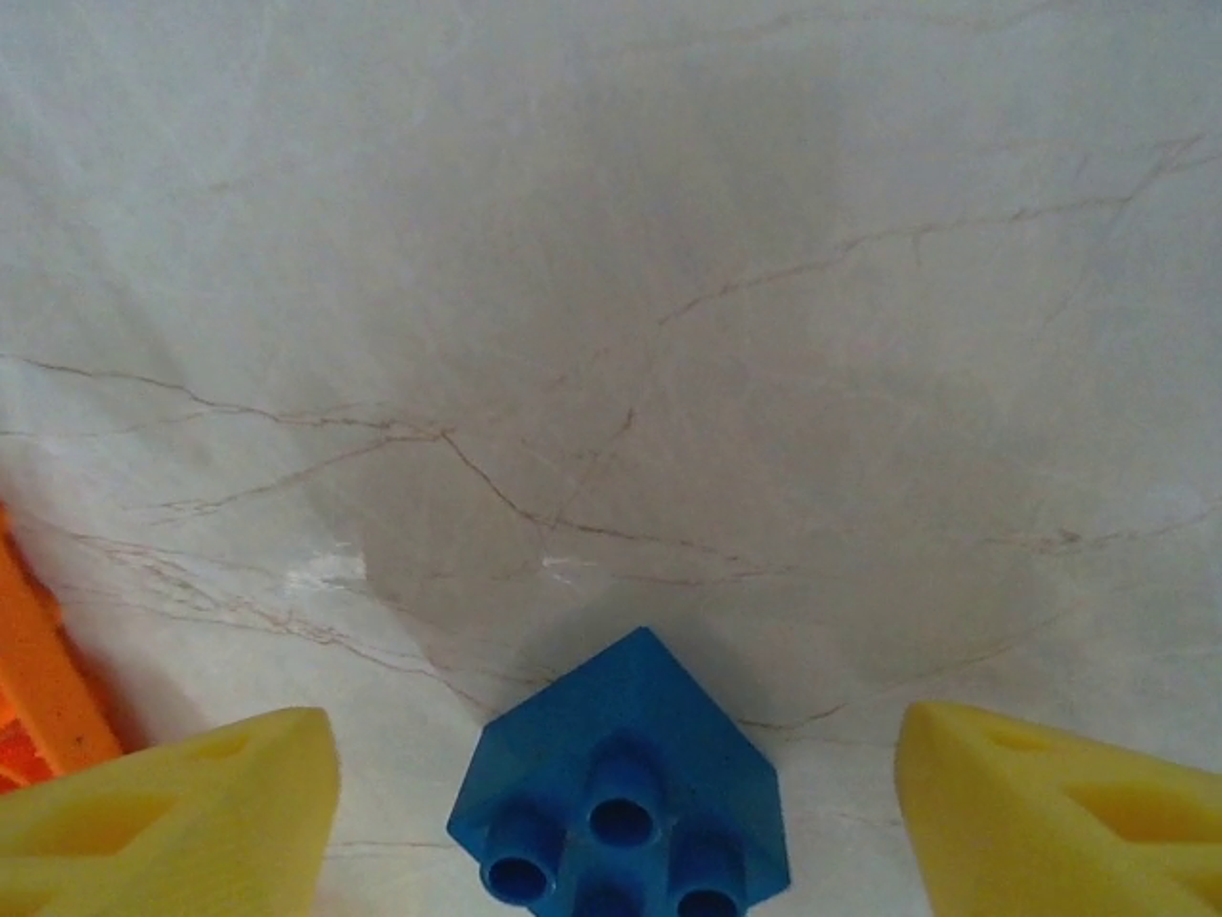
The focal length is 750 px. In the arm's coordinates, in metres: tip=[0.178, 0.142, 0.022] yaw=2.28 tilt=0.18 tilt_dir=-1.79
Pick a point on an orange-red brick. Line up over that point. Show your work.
Orange-red brick: pixel (37, 667)
Going straight down, the gripper lands at: (614, 744)
Gap right in the picture ≈ -0.083 m
Gap up in the picture ≈ 0.003 m
Picture right, in the arm's axes = (cos(yaw), sin(yaw)) = (cos(2.28), sin(2.28)) = (-0.651, 0.759)
Picture up, in the arm's axes = (-sin(yaw), cos(yaw)) = (-0.759, -0.651)
Move = gap right × picture right + gap up × picture up = -0.083 × (-0.651, 0.759) + 0.003 × (-0.759, -0.651) = (0.052, -0.065) m
New position = tip + move = (0.178, 0.142) + (0.052, -0.065) = (0.230, 0.077) m
Length of the move = √(0.052² + (-0.065)²) = 0.083 m
Lined up before moving (within 0.02 m)? 0.083 ≥ 0.02, so no
